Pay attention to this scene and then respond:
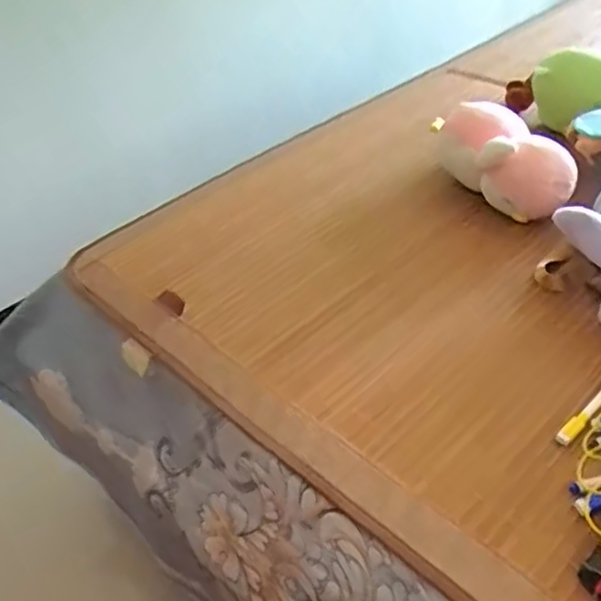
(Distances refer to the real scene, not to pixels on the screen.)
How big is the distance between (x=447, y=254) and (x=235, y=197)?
0.336m

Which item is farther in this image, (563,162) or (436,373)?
(563,162)

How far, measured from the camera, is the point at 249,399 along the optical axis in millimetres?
640

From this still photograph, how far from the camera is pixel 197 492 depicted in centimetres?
66.8

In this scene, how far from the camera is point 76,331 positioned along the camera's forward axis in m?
0.826

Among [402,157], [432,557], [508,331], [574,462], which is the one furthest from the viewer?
[402,157]

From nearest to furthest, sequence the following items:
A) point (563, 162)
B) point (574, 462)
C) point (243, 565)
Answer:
point (574, 462)
point (243, 565)
point (563, 162)

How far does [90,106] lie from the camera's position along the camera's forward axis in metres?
0.861

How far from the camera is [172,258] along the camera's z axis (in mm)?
835

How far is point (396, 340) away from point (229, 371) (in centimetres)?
19.0

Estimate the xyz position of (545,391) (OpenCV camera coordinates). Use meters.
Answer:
(0.246, 0.091, 0.619)

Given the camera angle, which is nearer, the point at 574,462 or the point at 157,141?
the point at 574,462

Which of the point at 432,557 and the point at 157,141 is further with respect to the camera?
the point at 157,141

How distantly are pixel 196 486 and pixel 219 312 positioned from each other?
0.674 ft

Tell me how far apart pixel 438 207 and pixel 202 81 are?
51.2cm

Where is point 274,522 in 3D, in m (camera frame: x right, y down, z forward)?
(-0.026, 0.218, 0.607)

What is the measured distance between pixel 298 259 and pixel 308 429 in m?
0.279

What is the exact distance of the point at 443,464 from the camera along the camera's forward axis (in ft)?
1.864

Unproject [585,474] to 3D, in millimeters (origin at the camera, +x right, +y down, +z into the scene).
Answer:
(249, 153, 540)

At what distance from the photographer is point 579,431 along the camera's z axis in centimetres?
57.3

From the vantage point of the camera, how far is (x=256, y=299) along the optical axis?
2.490 ft

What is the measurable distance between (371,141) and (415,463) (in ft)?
2.201

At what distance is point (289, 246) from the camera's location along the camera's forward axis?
844 millimetres
